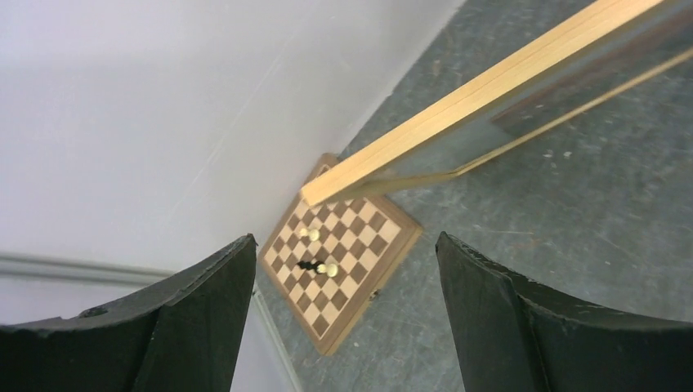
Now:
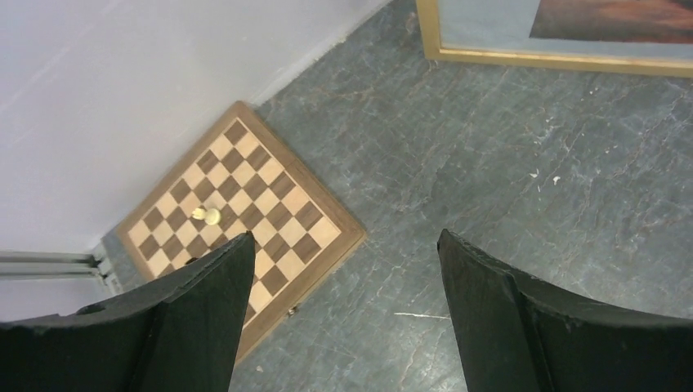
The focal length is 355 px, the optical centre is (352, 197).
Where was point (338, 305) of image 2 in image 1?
[407, 286]
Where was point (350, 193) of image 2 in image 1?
[407, 200]
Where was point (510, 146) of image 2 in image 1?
[524, 137]
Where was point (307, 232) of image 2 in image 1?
[377, 233]
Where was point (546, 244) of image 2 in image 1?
[567, 209]
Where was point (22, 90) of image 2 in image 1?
[204, 167]
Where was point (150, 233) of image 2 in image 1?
[277, 254]
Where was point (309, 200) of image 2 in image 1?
[376, 210]
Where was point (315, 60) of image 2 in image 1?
[372, 112]
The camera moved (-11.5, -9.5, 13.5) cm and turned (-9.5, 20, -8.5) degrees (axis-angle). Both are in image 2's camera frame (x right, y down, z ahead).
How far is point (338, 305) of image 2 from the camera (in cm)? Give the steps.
Match in image 1: (407, 286)
Lens distortion: small
With the camera's turn undone = (407, 286) rotated by (9.5, -20, 8.5) degrees = (273, 224)
Disparity in y = 224 - 305 = -81 px
Pixels from centre = 224 - 197 = 27 px
Depth = (focal length × move down - pixels from centre × move ahead) / disparity = (355 × (-9.5) - 27 × 13.5) / (-81) = (-3372.5 - 364.5) / (-81) = -3737 / (-81) = 46.1 cm
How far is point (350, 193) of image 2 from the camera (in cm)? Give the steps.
Match in image 1: (407, 200)
Lens distortion: small
With the camera's turn undone = (407, 200) rotated by (9.5, -20, 8.5) degrees = (285, 139)
Disparity in x = 285 - 350 = -65 px
Pixels from centre = 285 - 352 = -67 px
Depth = (focal length × move right - pixels from centre × move ahead) / disparity = (355 × (-11.5) - (-67) × 13.5) / (-65) = (-4082.5 - (-904.5)) / (-65) = -3178 / (-65) = 48.9 cm
